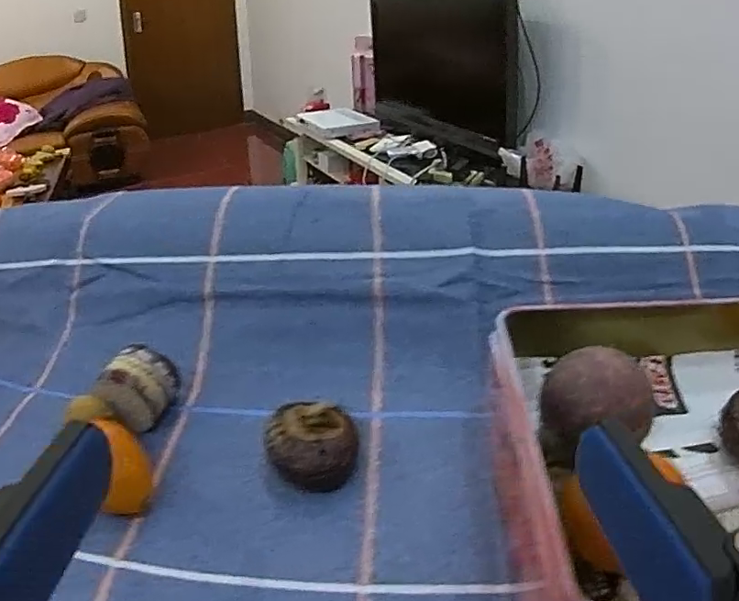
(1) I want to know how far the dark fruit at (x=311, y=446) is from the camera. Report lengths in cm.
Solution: Approx. 21.1 cm
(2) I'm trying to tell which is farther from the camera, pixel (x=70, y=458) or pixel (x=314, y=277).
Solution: Pixel (x=314, y=277)
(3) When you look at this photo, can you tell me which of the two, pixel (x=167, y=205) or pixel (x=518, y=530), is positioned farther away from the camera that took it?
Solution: Pixel (x=167, y=205)
